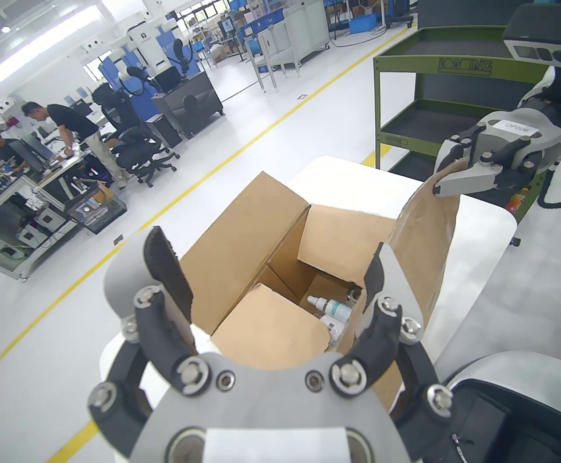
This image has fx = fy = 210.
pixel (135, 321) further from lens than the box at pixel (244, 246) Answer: no
